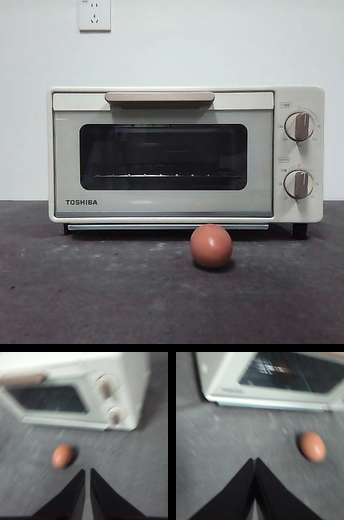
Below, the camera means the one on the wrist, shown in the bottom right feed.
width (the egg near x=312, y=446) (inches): 1.7
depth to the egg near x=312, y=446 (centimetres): 41.5
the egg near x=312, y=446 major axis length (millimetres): 63
